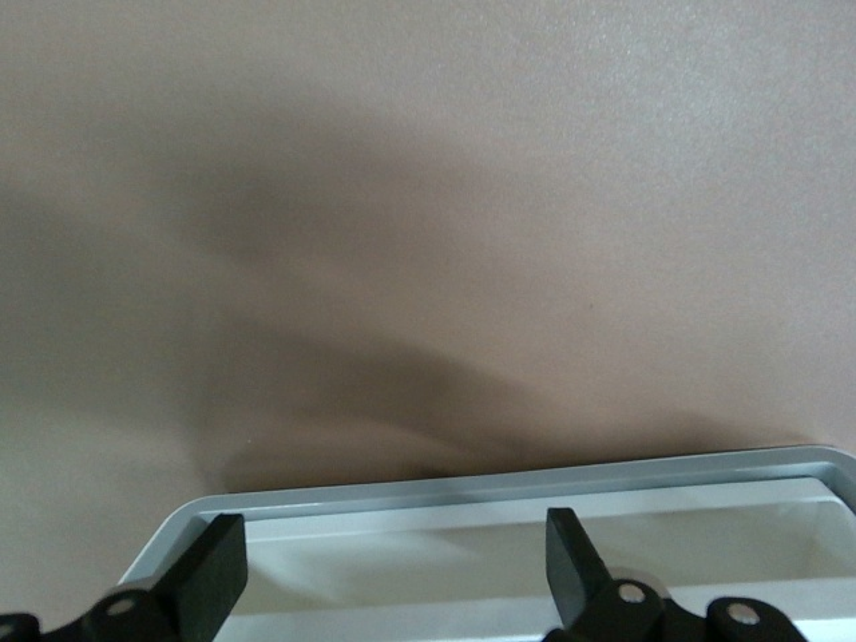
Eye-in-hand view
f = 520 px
### which way to nudge the arm for the drawer located at (508, 488), left or right
right

### Range to the drawer located at (508, 488)?
about 207 millimeters

